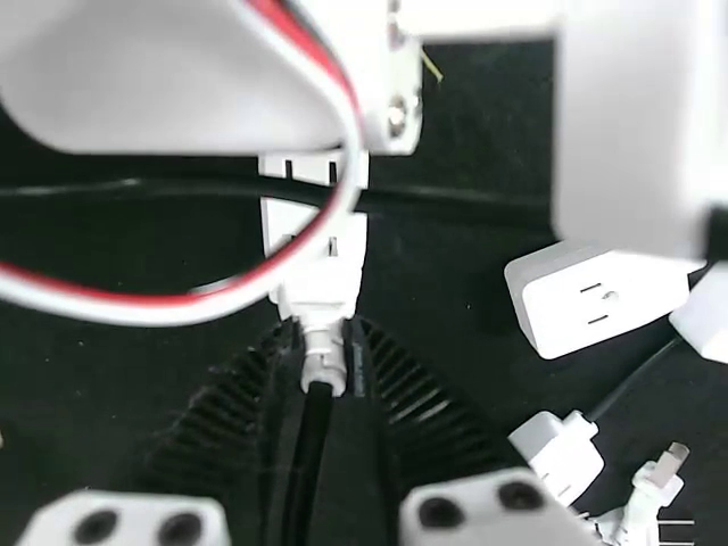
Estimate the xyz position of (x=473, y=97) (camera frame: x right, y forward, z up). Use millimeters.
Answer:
(33, 147, 48)

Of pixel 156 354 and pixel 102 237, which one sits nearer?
pixel 102 237

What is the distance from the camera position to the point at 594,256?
151mm

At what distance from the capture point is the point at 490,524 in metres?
0.072

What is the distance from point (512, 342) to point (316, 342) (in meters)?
0.088

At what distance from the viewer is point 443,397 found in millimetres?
100

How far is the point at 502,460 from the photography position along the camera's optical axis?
8.5cm

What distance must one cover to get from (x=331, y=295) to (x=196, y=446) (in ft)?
0.172

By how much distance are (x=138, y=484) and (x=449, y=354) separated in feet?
0.422

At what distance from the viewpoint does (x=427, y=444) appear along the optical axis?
3.51 inches

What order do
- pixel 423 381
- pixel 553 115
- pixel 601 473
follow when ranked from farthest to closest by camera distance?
1. pixel 601 473
2. pixel 553 115
3. pixel 423 381

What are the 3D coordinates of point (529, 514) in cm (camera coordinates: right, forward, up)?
(2.4, 7.4, -3.5)

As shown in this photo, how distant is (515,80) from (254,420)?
0.113 meters

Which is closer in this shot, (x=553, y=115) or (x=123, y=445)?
(x=553, y=115)

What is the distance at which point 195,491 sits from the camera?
79mm

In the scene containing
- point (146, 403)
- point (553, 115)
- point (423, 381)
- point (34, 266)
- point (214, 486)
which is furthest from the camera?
point (146, 403)

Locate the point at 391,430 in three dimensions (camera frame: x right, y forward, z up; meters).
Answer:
(0.006, 0.093, -0.030)

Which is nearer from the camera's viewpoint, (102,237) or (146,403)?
(102,237)

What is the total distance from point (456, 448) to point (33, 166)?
14.6cm

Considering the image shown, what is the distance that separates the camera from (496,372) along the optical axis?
0.192 metres

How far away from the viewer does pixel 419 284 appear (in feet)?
0.572

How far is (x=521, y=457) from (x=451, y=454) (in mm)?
11

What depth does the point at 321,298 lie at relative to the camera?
0.426 ft
